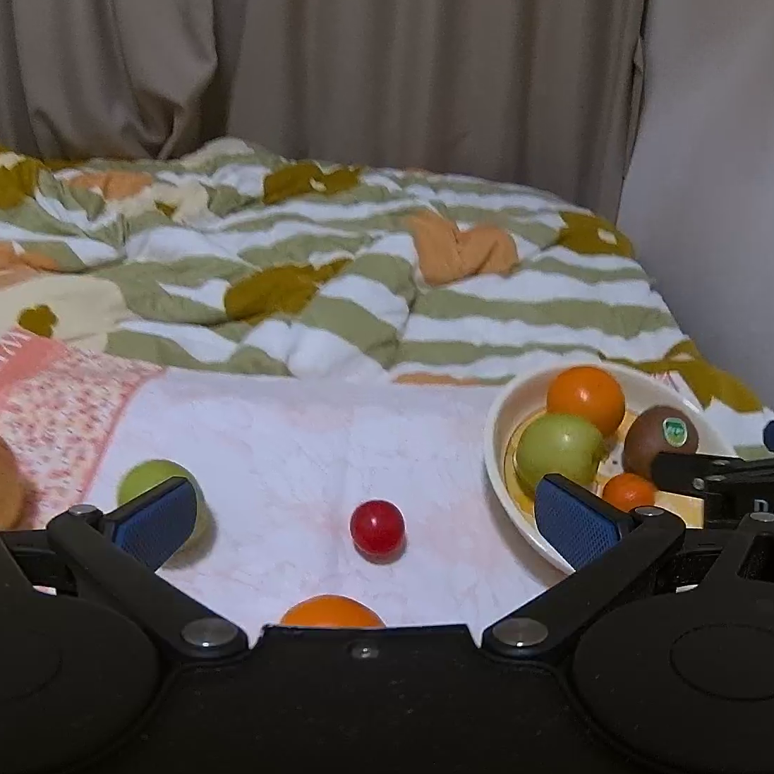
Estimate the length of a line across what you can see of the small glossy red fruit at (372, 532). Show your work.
Physical span ~ 3.2 cm
Endpoints: (350, 535), (406, 529)
Span in pixels = sqrt((406 - 350)**2 + (535 - 529)**2) = 56 px
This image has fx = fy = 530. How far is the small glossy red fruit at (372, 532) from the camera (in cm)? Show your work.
Depth = focal length * physical span / span in pixels = 530 * 3.2 / 56 = 30.3 cm
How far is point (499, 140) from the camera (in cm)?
135.5
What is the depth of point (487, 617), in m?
0.26
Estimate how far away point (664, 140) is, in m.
1.04
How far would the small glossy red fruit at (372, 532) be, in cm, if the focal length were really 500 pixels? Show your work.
Depth = focal length * physical span / span in pixels = 500 * 3.2 / 56 = 28.6 cm
